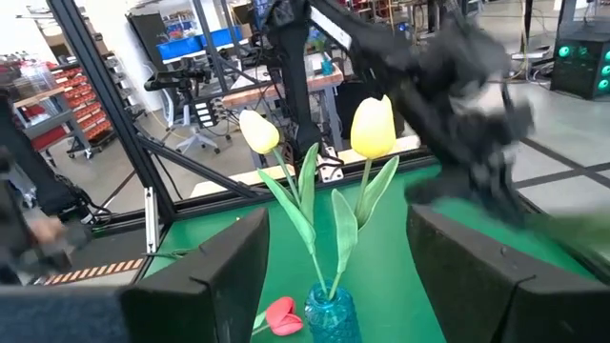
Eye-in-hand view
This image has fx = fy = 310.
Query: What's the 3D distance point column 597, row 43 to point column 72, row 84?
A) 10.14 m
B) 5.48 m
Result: B
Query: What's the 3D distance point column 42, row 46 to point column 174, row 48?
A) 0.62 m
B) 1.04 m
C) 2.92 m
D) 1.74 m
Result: D
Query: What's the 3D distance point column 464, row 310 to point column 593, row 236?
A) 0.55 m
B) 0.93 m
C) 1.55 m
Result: A
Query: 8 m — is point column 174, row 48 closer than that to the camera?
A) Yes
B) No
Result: A
